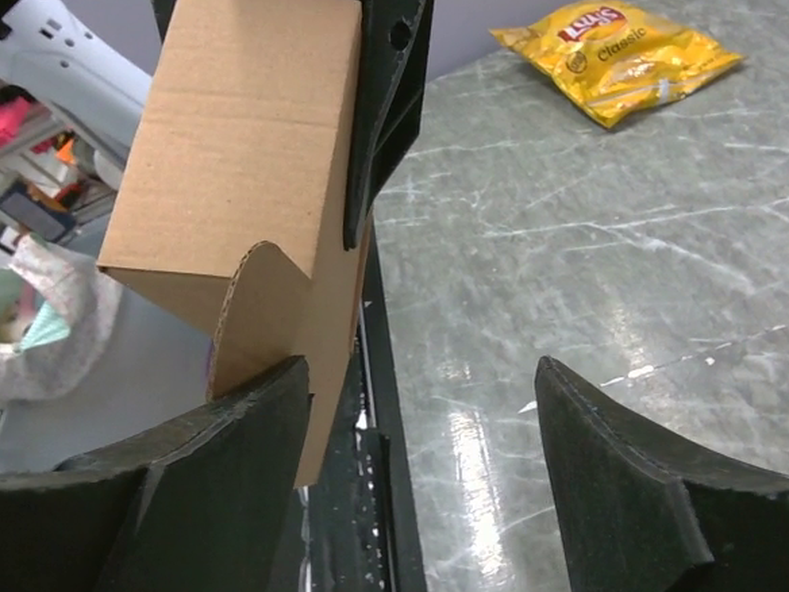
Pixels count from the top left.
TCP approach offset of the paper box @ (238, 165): 5 cm.
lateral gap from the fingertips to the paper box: Left: 5 cm.
